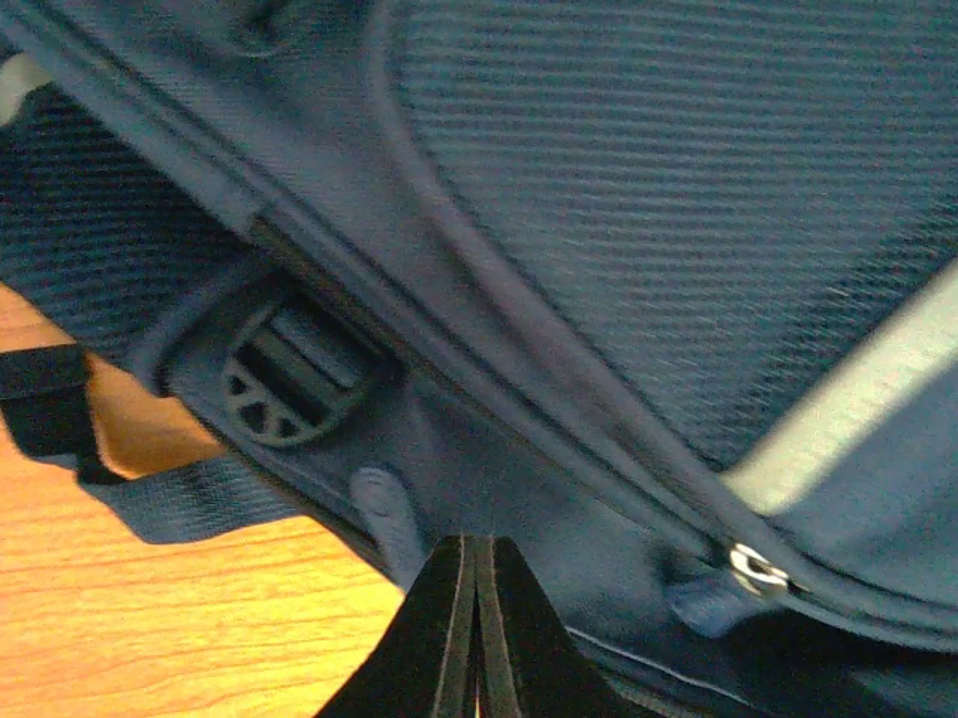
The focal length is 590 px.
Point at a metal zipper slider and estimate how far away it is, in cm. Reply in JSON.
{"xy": [753, 572], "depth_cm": 10.8}
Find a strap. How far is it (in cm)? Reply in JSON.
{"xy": [195, 501], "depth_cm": 17.7}
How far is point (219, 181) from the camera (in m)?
0.121
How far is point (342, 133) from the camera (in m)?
0.112
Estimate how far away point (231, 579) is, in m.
0.183
